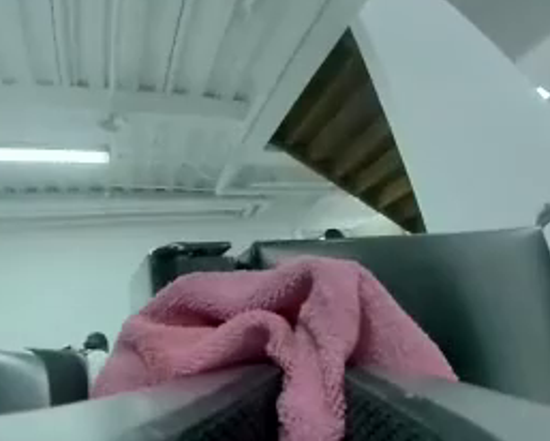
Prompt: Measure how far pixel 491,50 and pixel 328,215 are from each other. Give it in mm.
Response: around 2980 mm

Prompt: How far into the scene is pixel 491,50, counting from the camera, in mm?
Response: around 2640 mm

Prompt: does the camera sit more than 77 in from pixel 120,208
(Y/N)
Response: Y

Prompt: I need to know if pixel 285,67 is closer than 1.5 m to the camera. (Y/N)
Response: N

